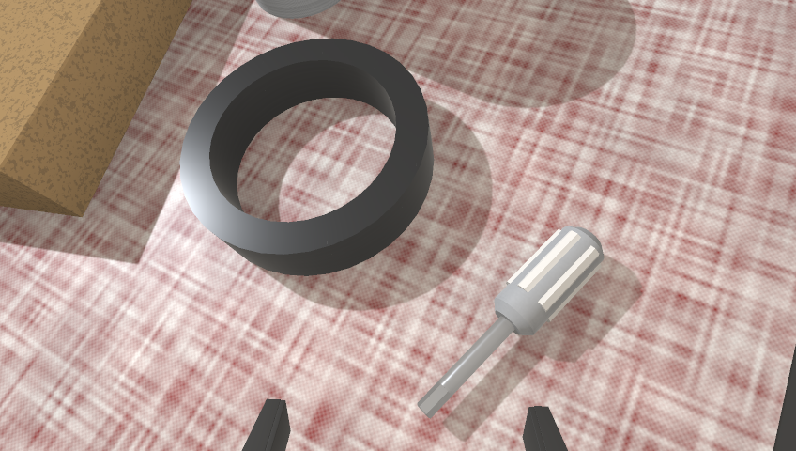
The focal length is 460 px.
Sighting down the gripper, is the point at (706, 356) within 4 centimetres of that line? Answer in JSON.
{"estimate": false}

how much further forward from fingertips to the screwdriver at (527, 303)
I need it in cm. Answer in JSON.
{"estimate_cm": 2.6}

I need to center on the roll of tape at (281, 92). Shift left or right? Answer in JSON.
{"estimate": "left"}

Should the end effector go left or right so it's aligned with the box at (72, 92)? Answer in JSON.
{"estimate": "left"}

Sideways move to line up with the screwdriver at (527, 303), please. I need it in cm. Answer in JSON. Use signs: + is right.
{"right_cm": 3.8}

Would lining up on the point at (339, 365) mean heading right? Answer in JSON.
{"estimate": false}

